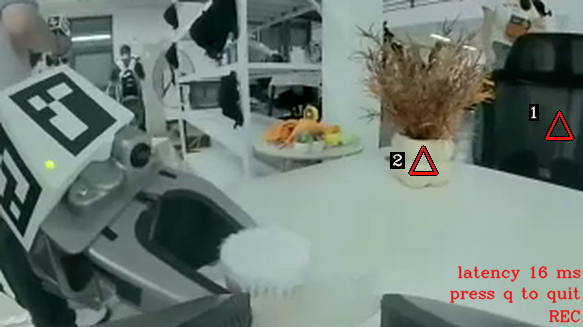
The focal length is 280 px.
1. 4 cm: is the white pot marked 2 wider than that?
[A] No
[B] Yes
B
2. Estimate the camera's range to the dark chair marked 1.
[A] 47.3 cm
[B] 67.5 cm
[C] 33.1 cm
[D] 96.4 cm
B
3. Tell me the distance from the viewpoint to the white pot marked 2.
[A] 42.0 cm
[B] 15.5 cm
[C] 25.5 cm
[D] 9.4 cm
A
